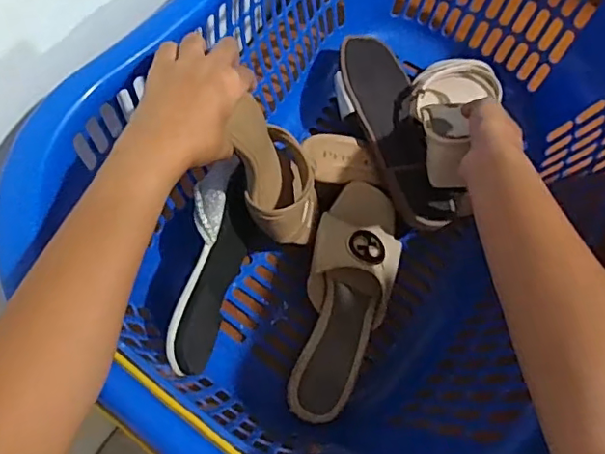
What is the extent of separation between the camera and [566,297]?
1.013 feet

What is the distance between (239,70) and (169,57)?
0.053m

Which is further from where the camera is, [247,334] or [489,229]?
[247,334]

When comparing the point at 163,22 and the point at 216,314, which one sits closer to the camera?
the point at 163,22

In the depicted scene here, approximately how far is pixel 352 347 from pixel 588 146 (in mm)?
305

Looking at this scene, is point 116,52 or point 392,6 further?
point 392,6

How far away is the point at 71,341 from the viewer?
0.288m

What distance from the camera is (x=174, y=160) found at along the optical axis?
335 millimetres

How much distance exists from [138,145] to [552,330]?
0.258m

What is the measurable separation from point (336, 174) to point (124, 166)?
0.287m

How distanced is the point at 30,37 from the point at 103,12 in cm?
7.3

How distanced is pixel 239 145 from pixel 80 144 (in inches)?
4.84

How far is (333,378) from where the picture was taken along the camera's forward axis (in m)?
0.527

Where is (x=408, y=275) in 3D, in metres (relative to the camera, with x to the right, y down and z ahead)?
(0.109, 0.049, 0.591)

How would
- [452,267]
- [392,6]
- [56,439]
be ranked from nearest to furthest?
[56,439] → [452,267] → [392,6]

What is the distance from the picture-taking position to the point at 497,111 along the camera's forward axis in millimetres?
445

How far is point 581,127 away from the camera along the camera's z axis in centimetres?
59.0

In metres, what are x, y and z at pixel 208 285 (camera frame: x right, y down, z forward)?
(-0.085, 0.051, 0.493)

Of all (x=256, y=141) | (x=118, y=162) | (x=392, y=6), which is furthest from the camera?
(x=392, y=6)

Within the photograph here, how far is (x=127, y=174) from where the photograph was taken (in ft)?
1.053

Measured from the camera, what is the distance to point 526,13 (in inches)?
24.50

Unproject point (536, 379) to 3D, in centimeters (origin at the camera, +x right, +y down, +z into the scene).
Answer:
(12.5, 8.0, 31.4)

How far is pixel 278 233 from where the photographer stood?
20.76 inches
